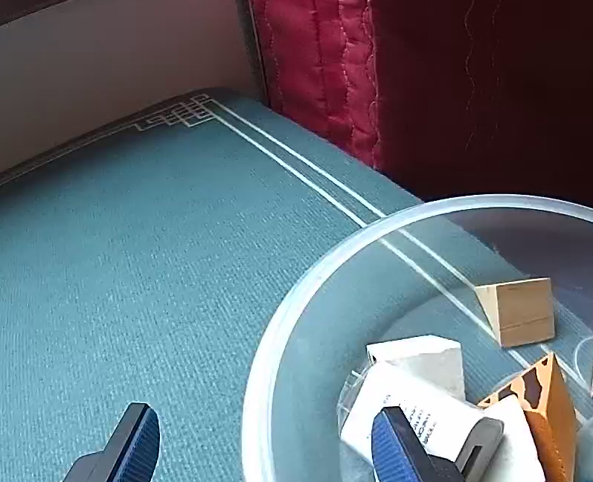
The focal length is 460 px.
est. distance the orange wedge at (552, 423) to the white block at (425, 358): 5.1 centimeters
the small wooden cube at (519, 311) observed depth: 18.3 centimeters
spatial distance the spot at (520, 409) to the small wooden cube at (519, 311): 7.9 centimeters
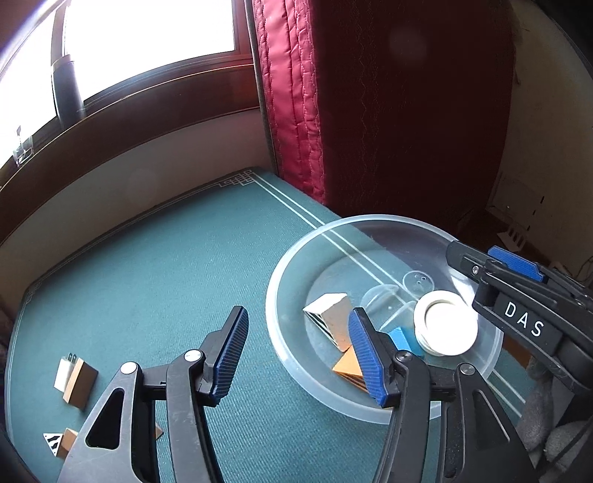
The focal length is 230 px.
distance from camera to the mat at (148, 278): 26.8 centimeters
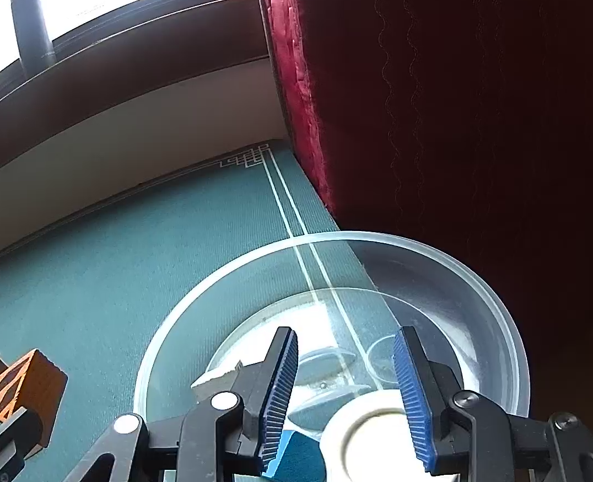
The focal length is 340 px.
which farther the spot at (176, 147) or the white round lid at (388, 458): The spot at (176, 147)
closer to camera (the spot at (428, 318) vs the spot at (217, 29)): The spot at (428, 318)
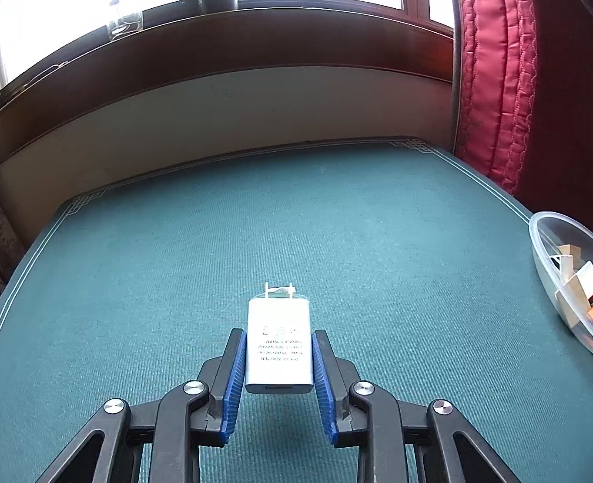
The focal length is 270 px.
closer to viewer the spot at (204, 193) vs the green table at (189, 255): The green table at (189, 255)
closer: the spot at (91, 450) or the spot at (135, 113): The spot at (91, 450)
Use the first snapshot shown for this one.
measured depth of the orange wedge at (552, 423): 11.2 centimeters
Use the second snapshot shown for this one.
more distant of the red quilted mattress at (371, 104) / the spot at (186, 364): The red quilted mattress at (371, 104)
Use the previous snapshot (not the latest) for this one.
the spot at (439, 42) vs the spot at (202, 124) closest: The spot at (439, 42)
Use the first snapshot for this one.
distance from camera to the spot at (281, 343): 15.8 centimeters
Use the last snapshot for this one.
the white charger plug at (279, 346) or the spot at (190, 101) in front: The white charger plug at (279, 346)
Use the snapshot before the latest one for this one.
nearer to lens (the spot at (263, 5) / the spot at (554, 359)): The spot at (263, 5)
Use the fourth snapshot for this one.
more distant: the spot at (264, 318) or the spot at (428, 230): The spot at (428, 230)
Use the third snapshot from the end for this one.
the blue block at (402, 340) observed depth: 16.0 centimeters
